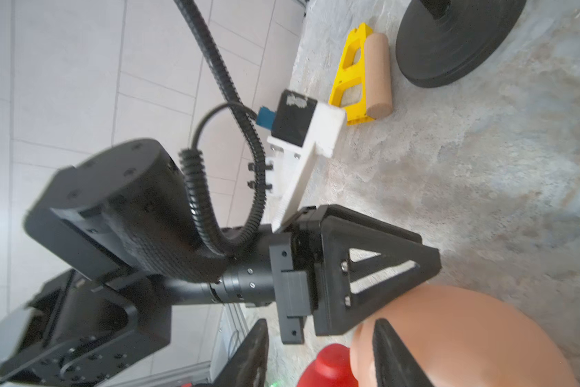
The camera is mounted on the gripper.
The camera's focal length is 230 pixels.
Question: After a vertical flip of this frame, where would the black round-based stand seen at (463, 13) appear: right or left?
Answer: right

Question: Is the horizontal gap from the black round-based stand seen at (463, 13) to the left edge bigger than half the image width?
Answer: yes

